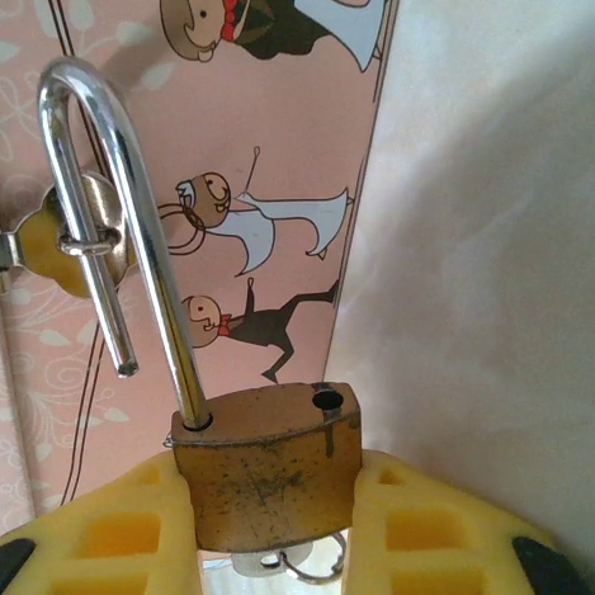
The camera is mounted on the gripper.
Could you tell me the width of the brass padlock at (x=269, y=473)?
Roughly 1.1 inches
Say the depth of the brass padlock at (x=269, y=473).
Roughly 3.1 inches
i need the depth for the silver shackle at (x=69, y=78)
Roughly 2.7 inches
